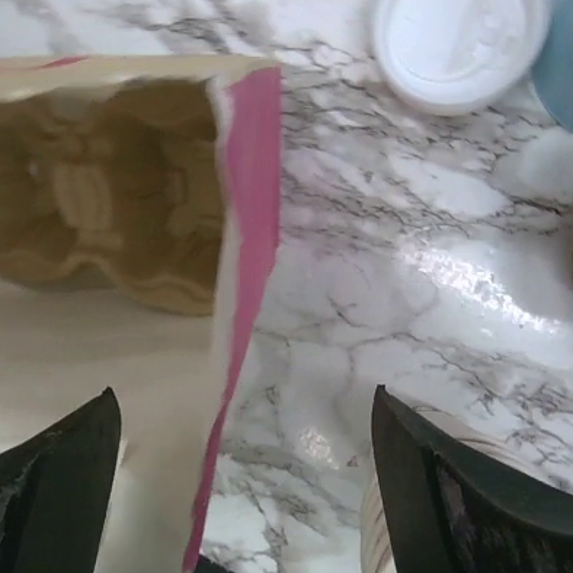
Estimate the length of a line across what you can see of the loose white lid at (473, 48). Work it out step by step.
Actual size ≈ 9.0 cm
Edges: (373, 48), (540, 48)
Size in the image = 540 − 373 = 167 px
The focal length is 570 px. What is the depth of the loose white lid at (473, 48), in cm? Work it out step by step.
Depth = focal length × actual size ÷ size in the image = 570 × 9.0 ÷ 167 = 30.7 cm
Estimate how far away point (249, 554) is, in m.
0.39
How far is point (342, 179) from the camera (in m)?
0.36
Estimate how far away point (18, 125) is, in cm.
30.3
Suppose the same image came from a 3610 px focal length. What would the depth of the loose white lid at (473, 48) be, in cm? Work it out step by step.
Depth = focal length × actual size ÷ size in the image = 3610 × 9.0 ÷ 167 = 194.6 cm
